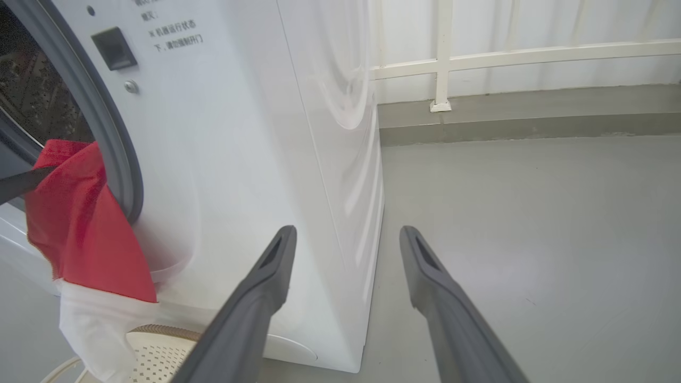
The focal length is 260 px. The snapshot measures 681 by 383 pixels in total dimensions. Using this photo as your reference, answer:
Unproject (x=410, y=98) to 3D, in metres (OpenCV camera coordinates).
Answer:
(0.274, -0.357, 0.992)

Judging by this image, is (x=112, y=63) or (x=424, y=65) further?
(x=424, y=65)

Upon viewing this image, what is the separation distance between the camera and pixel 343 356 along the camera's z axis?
33.7cm

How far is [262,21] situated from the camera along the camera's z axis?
130mm

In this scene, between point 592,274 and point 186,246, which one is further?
point 592,274

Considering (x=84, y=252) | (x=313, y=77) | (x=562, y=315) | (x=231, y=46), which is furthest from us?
(x=562, y=315)

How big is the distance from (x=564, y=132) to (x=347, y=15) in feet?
2.843

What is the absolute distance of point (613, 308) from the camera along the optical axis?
40.4 cm

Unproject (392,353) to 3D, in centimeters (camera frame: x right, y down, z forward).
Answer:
(8.5, 26.4, 41.7)

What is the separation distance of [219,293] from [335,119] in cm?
22.6

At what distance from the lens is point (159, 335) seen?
0.367m

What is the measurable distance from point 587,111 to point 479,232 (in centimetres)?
59.2

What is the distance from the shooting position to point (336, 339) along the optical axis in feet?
1.005

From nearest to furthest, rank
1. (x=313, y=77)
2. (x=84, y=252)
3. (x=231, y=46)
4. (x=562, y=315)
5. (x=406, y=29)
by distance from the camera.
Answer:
(x=231, y=46) → (x=313, y=77) → (x=84, y=252) → (x=562, y=315) → (x=406, y=29)

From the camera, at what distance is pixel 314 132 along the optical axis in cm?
20.2

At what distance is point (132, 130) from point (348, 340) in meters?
0.318

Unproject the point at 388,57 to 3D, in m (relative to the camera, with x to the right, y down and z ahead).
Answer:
(0.170, -0.472, 0.906)

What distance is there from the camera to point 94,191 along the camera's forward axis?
0.255 m

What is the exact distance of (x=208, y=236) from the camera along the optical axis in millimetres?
220

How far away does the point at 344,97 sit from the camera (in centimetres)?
28.2

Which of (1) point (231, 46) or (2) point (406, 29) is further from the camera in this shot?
(2) point (406, 29)

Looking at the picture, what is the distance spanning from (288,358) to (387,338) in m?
0.167

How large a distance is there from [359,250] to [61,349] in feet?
2.299
